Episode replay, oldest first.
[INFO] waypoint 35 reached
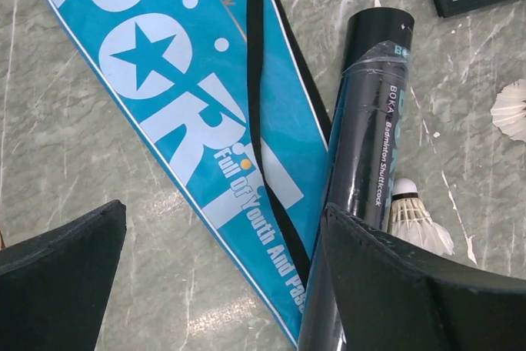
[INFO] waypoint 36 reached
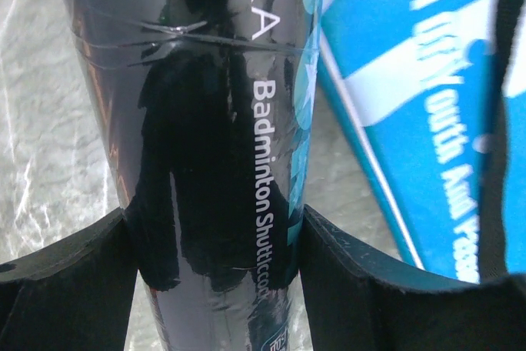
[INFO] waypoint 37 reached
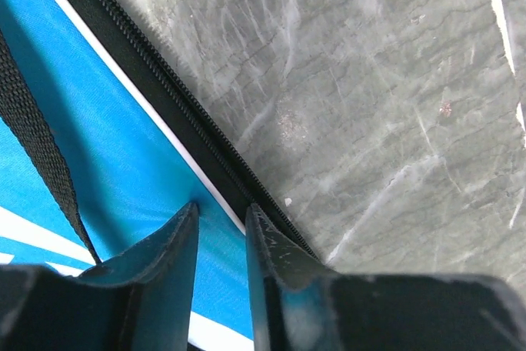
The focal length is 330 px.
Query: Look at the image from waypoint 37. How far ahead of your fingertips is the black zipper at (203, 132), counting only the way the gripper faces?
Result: 1.4 centimeters
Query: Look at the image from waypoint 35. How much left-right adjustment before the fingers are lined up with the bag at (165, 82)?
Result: 7.6 centimeters to the left
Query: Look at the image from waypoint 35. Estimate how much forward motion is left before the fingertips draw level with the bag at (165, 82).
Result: 22.8 centimeters
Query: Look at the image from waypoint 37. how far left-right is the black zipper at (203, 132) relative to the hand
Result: 0.7 centimeters to the left
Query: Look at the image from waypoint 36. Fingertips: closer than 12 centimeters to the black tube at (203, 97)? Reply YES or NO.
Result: YES
